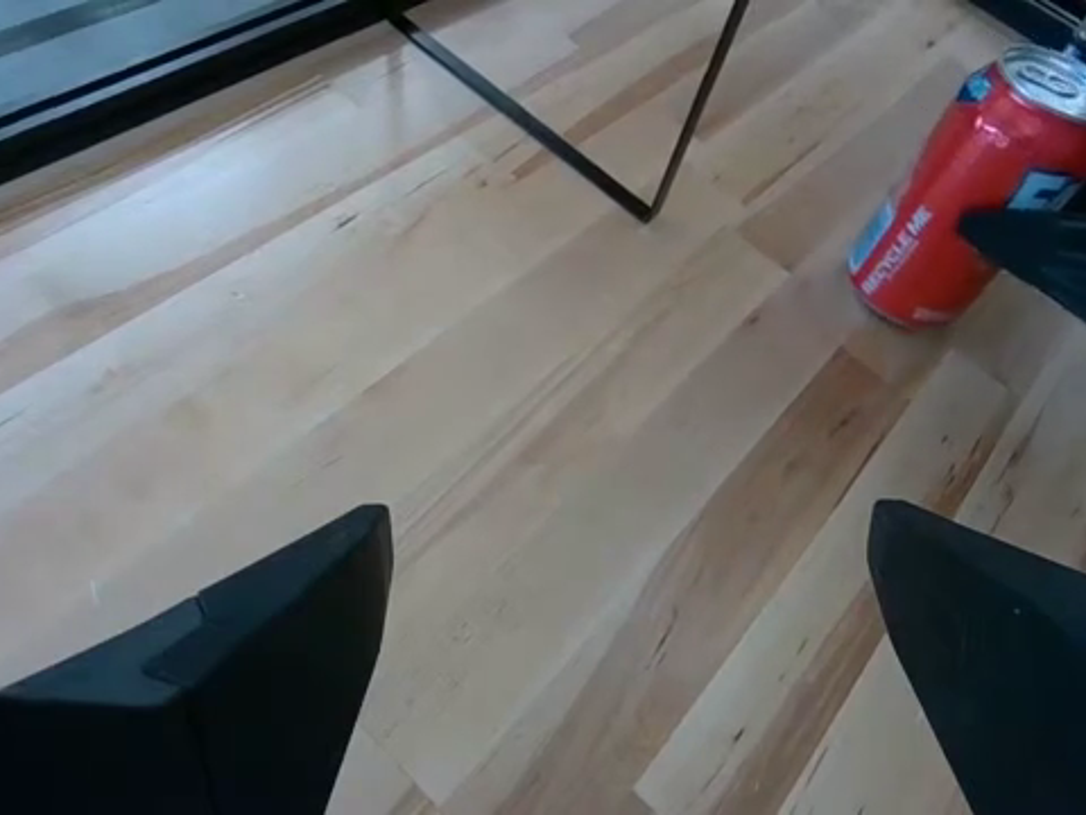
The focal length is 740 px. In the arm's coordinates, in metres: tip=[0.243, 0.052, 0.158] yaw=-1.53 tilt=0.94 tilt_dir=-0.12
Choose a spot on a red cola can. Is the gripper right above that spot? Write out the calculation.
Red cola can: at (1021, 139)
Spot straight below the gripper: (495, 736)
Offset right in the image ≈ 0.191 m
Offset up in the image ≈ 0.212 m
Image right, in the arm's axes = (cos(yaw), sin(yaw)) = (cos(-1.53), sin(-1.53)) = (0.041, -0.999)
Image up, in the arm's axes = (-sin(yaw), cos(yaw)) = (0.999, 0.041)
Move = offset right × image right + offset up × image up = 0.191 × (0.041, -0.999) + 0.212 × (0.999, 0.041) = (0.220, -0.182) m
Target = tip + move = (0.243, 0.052) + (0.220, -0.182) = (0.463, -0.130) m
Distance to move = √(0.220² + (-0.182)²) = 0.286 m
Lined up (within 0.02 m)? 0.286 ≥ 0.02, so no
